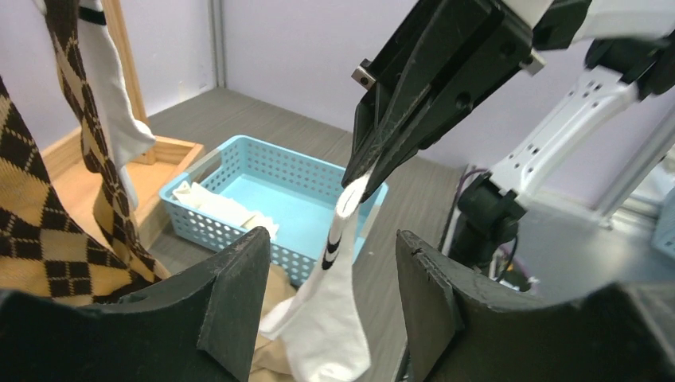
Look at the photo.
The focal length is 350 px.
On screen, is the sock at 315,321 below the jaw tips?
Yes.
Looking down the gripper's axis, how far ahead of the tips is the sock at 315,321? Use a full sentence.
Projected onto the approach axis, the distance from the fingertips to the sock at 315,321 comes to 29 millimetres.
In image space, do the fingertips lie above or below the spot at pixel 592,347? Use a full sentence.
The fingertips appear above the spot at pixel 592,347 in the picture.
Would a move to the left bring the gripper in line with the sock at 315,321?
Yes.
